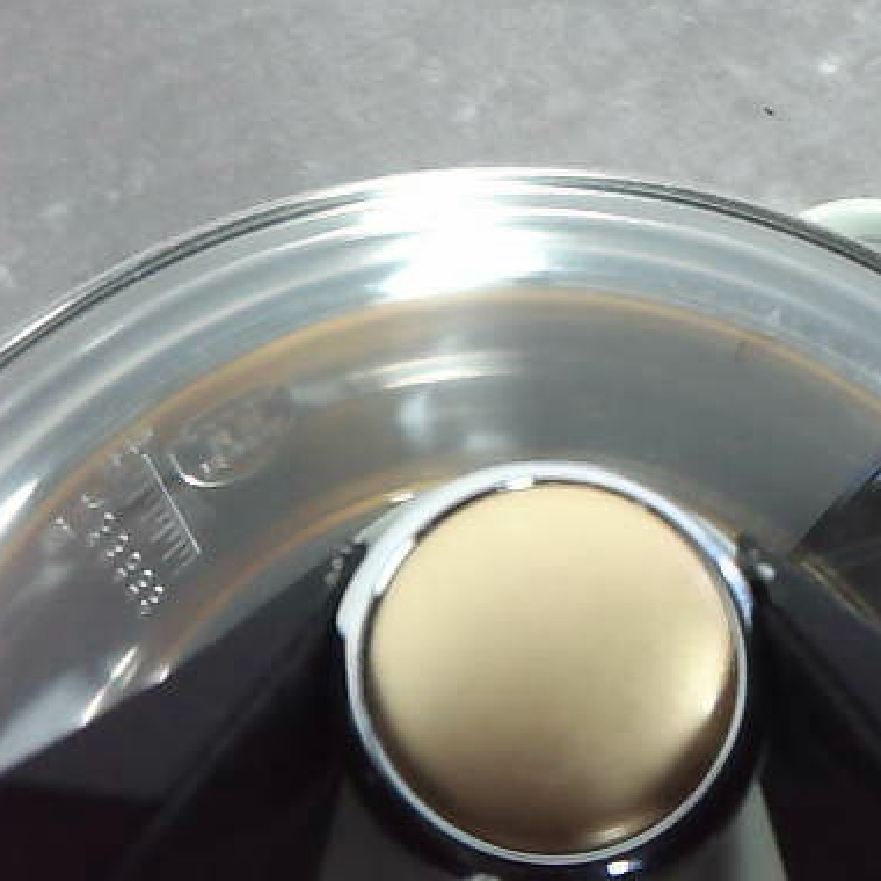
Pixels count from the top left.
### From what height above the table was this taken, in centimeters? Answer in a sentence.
The lens's height over the table is 30.1 cm.

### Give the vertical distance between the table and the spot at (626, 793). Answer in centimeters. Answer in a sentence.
Relative to the table, the height of the spot at (626, 793) is 20.0 cm.

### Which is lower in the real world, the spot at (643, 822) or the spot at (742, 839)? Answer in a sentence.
Of the spot at (643, 822) and the spot at (742, 839), the spot at (742, 839) is lower.

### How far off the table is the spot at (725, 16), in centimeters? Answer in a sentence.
Relative to the table, the height of the spot at (725, 16) is 0.0 cm.

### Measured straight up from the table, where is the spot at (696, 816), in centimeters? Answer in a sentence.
Measured up from the table, the spot at (696, 816) is at 19.9 cm.

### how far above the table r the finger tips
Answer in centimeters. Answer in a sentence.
The fingertips are 18.2 cm off the table.

